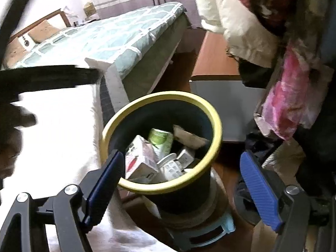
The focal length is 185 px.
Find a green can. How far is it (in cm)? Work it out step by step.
Location: (161, 139)
Opposite edges: (150, 142), (171, 148)
Size in pixels = √((171 - 150)² + (148 - 142)²) = 22 px
Real size ≈ 5.2 cm
Distance = focal length · real size / size in pixels = 185 · 5.2 / 22 = 43.7 cm
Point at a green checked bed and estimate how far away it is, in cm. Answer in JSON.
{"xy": [111, 38], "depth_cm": 137.6}
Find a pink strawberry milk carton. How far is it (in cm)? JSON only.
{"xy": [138, 158], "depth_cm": 31.5}
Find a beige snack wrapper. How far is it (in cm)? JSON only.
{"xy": [189, 139], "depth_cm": 43.3}
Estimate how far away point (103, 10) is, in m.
2.990
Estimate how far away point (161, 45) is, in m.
1.472
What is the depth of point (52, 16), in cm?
232.7
